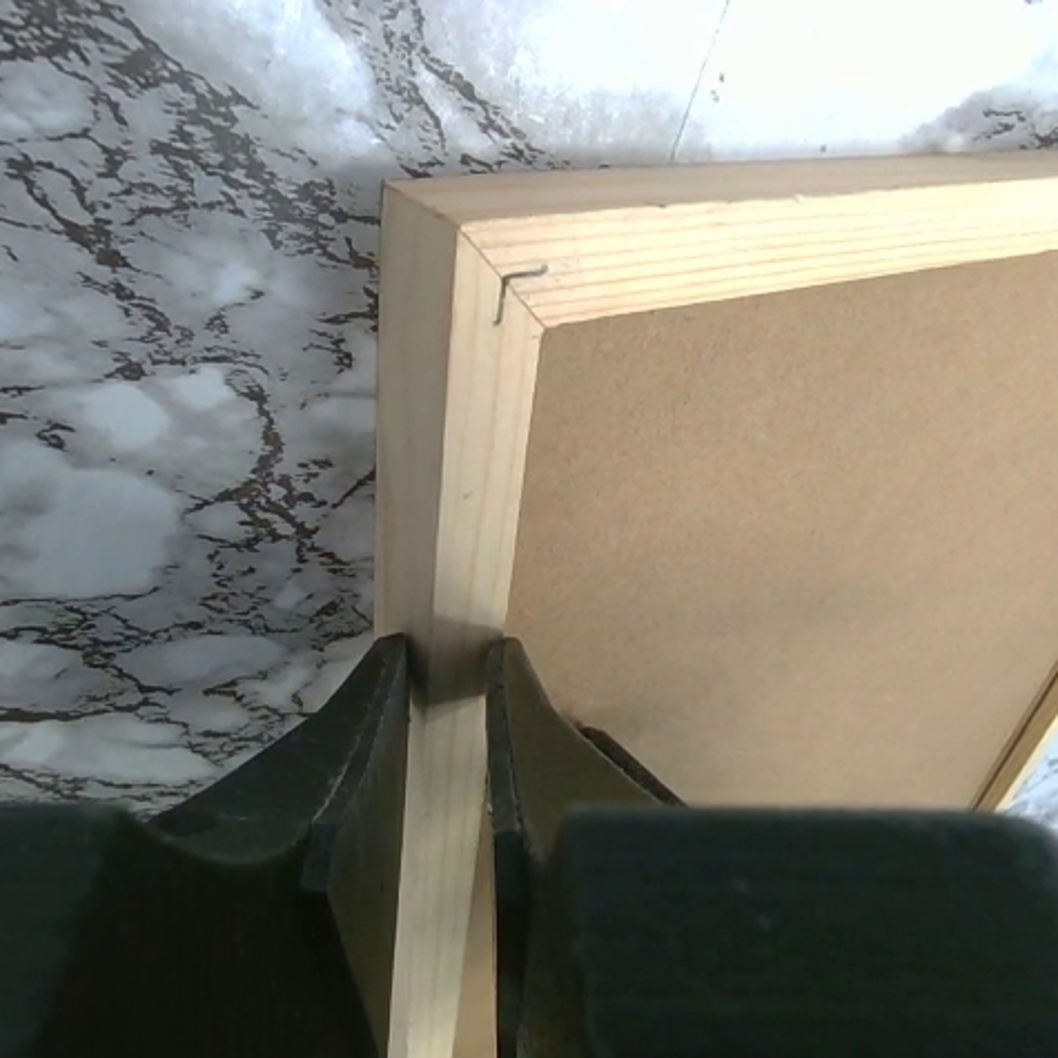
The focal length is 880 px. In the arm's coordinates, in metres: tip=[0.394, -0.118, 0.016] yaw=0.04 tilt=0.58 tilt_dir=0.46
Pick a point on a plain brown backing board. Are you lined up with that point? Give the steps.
Plain brown backing board: pixel (827, 522)
Going straight down, the gripper lands at: (447, 655)
Offset right in the picture ≈ 0.103 m
Offset up in the picture ≈ -0.014 m (measured in the arm's xy plane; from this camera angle, the point appears above the landing spot)
Picture right, in the arm's axes = (cos(yaw), sin(yaw)) = (cos(0.04), sin(0.04)) = (0.999, 0.040)
Picture up, in the arm's axes = (-sin(yaw), cos(yaw)) = (-0.040, 0.999)
Move = offset right × picture right + offset up × picture up = 0.103 × (0.999, 0.040) + (-0.014) × (-0.040, 0.999) = (0.103, -0.010) m
New position = tip + move = (0.394, -0.118) + (0.103, -0.010) = (0.497, -0.128) m
Distance to move = √(0.103² + (-0.010)²) = 0.103 m
Lined up (within 0.02 m)? 0.103 ≥ 0.02, so no
